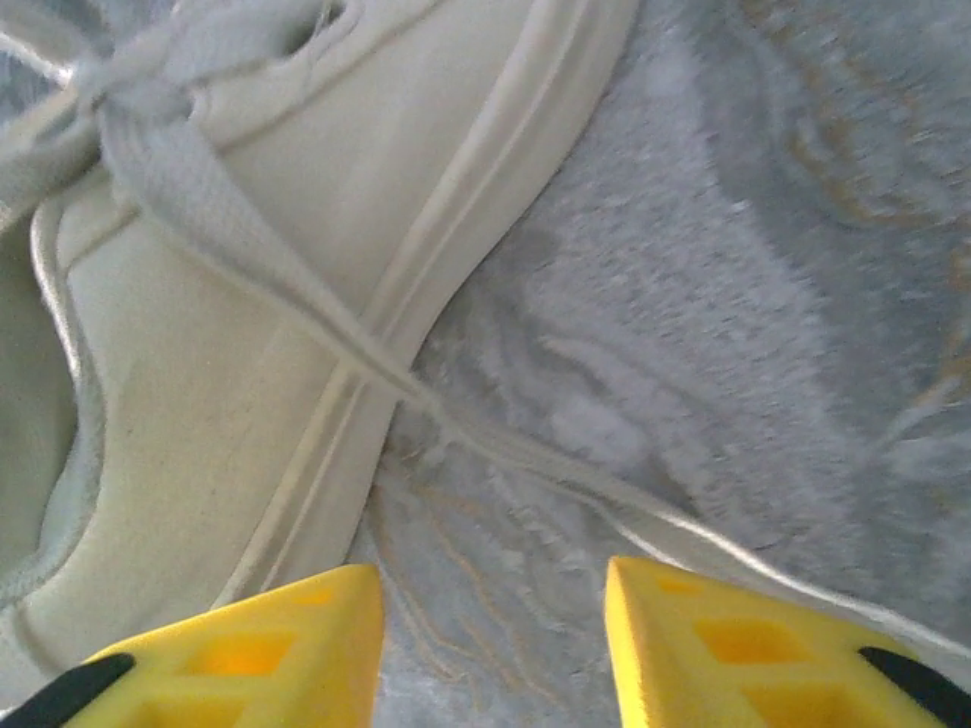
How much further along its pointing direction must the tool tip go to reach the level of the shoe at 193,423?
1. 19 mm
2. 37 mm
1.
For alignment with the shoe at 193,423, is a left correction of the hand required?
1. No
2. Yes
2.
